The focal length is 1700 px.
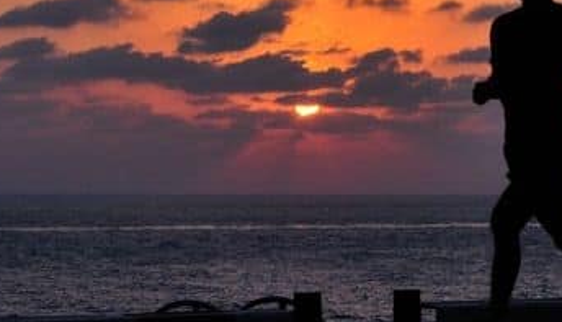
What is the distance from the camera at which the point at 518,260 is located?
52.1 ft

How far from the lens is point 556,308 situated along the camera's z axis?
1703 cm

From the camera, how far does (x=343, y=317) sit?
260 ft

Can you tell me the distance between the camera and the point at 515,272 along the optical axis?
15.4 metres

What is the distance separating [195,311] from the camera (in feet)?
53.3
